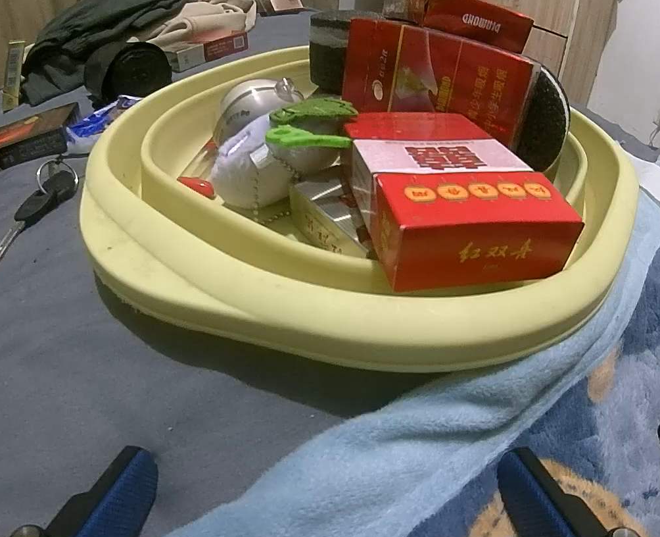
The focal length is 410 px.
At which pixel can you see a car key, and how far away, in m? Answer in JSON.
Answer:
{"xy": [26, 212], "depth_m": 0.179}

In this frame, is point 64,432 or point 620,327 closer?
point 64,432

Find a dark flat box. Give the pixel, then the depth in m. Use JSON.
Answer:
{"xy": [21, 137], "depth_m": 0.228}

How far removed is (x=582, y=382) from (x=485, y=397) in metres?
0.048

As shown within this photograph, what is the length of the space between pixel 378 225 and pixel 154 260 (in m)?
0.065

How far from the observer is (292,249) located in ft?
0.375

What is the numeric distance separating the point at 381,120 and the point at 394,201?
0.067 m

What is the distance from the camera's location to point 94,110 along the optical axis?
0.917ft

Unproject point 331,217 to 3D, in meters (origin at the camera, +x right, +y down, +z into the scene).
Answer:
(0.001, -0.017, 0.132)

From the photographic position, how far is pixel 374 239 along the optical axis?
0.113 m

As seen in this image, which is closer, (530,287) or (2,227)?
(530,287)

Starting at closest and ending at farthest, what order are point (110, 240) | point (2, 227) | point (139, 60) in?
point (110, 240), point (2, 227), point (139, 60)

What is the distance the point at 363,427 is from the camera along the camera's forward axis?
9.5 cm

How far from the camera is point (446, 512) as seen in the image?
8.7 cm

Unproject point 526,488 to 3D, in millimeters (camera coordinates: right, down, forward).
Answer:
(49, 52, 80)

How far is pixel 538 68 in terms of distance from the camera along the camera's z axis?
15.7cm

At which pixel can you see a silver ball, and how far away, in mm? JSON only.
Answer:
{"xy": [247, 100], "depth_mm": 172}

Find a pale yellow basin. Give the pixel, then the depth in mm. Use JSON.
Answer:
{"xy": [263, 297], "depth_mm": 97}

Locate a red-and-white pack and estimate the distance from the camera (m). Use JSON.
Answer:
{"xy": [204, 48], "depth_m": 0.354}

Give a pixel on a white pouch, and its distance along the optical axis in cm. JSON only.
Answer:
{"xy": [247, 173], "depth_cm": 14.8}

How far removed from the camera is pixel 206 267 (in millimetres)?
106

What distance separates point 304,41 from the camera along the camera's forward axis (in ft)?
1.315

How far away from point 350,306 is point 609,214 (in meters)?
0.116
